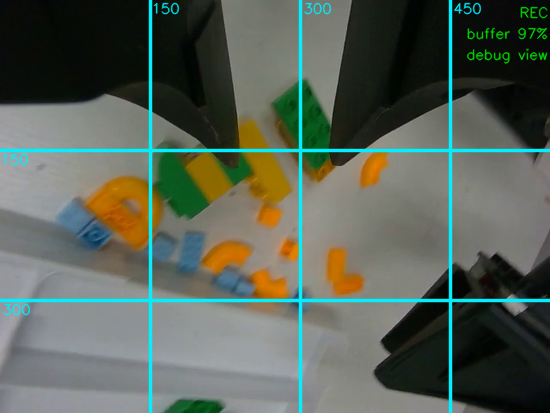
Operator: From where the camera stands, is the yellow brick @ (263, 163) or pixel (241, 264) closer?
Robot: The yellow brick @ (263, 163)
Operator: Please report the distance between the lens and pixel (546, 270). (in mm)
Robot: Roughly 179 millimeters
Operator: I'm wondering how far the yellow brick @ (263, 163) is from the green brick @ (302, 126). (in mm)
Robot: Roughly 43 millimeters
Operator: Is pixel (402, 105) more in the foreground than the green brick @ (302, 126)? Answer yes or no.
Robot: Yes
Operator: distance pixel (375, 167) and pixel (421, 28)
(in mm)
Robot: Roughly 274 millimeters
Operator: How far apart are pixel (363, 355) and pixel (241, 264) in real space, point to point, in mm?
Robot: Roughly 214 millimeters
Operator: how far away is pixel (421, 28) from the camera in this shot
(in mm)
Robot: Roughly 61 millimeters
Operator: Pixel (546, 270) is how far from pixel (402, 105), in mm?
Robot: Roughly 161 millimeters
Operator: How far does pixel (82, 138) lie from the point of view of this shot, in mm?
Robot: Roughly 216 millimeters
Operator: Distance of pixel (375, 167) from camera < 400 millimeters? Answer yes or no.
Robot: Yes
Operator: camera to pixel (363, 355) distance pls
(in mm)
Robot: Roughly 394 millimeters
